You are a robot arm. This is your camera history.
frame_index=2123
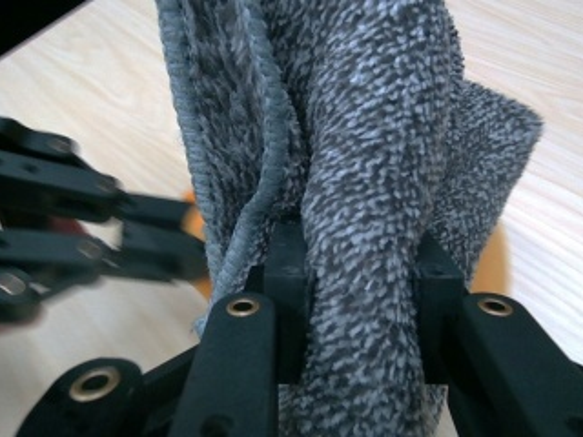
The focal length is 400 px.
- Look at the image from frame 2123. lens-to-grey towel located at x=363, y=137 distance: 0.076 m
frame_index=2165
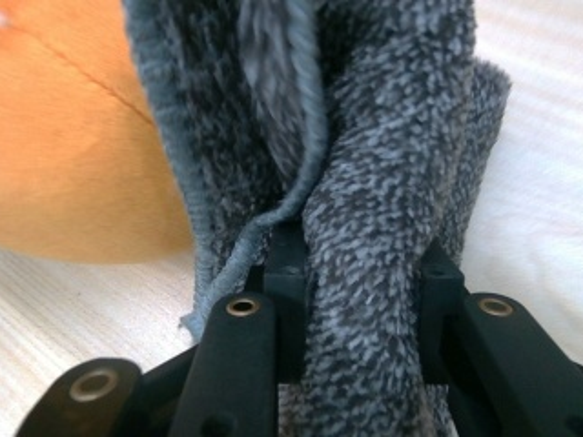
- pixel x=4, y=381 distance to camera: 0.149 m
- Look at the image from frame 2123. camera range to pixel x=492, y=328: 0.063 m
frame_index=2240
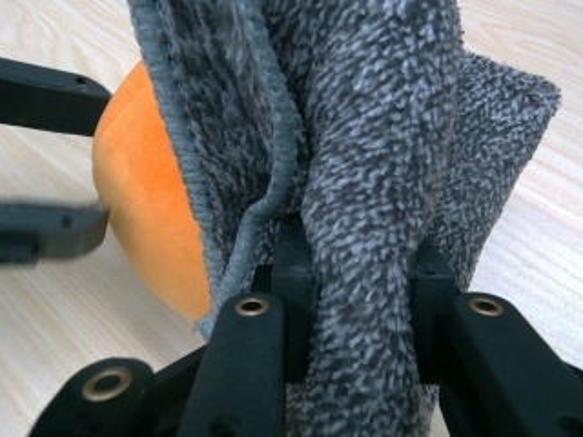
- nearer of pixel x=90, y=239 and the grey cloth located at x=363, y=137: the grey cloth located at x=363, y=137
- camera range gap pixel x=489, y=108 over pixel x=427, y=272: 0.021 m
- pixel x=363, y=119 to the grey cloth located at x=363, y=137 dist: 0.003 m
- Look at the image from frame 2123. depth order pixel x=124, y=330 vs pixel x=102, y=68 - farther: pixel x=102, y=68
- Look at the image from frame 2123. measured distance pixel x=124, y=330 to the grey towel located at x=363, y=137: 0.228 m
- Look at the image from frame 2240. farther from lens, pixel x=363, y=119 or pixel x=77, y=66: pixel x=77, y=66
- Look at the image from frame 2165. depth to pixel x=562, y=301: 0.115 m
